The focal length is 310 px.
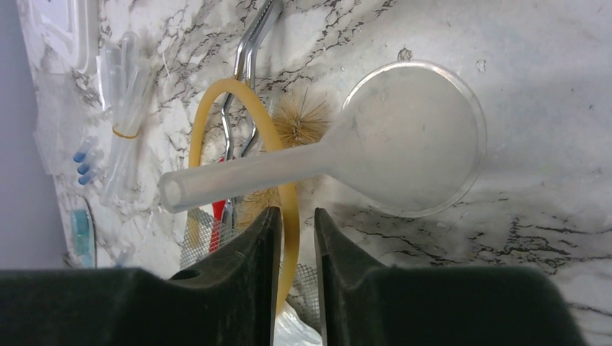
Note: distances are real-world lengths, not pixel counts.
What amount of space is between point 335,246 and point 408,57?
0.261ft

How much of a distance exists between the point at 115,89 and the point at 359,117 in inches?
9.29

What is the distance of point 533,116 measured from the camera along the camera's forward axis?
0.325 feet

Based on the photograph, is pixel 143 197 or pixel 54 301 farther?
pixel 143 197

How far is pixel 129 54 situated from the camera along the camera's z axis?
265 mm

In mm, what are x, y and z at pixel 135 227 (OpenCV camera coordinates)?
(-197, 60, 355)

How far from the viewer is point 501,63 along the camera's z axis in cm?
10.3

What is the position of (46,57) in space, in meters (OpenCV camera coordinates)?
(-0.411, -0.185, 0.487)

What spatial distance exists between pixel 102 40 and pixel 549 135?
0.392 m

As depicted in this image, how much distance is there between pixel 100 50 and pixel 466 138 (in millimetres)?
374

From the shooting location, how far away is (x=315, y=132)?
0.516 ft

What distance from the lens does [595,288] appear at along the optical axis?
0.316 ft

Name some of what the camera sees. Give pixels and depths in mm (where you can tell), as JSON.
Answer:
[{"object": "clear funnel", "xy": [408, 138]}, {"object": "small bristle brush", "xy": [299, 122], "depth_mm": 164}]

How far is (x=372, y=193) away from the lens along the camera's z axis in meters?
0.143

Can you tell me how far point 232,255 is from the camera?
88 mm

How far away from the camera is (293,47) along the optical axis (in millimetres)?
159

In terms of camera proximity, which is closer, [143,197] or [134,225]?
[143,197]

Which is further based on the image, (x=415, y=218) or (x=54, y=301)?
(x=415, y=218)
